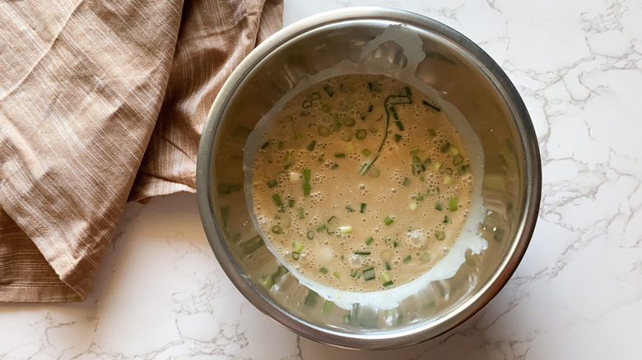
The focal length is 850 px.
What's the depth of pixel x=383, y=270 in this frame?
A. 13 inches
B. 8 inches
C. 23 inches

C

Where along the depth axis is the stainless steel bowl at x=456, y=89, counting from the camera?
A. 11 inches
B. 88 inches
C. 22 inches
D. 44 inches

C

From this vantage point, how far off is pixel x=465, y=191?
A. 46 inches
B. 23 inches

B

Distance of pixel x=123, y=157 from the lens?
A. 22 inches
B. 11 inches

A

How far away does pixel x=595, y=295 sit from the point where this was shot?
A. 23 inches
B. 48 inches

A

